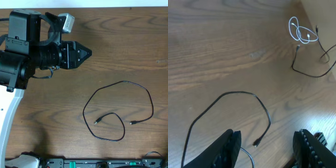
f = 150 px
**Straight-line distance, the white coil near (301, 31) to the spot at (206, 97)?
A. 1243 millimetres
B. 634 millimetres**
B.

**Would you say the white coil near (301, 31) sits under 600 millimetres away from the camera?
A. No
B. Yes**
A.

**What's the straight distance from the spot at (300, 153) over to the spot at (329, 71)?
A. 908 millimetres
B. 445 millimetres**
A.

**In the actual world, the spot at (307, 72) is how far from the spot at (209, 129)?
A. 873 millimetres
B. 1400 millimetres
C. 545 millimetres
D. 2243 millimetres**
C.

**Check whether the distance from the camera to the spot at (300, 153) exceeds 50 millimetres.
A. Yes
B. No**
A.

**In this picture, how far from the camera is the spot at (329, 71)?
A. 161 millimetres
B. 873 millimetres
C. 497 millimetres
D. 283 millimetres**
B.

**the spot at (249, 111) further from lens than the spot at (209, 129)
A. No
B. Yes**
B.

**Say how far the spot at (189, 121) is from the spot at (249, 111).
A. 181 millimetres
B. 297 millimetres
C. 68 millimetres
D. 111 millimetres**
A.

